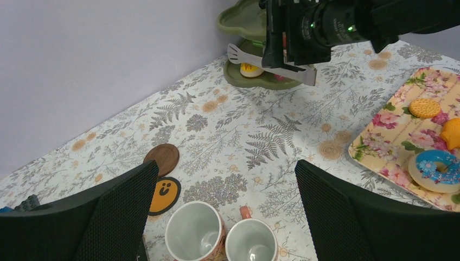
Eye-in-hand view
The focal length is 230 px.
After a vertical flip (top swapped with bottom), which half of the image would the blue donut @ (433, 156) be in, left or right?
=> Right
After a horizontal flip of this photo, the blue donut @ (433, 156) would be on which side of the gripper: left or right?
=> Left
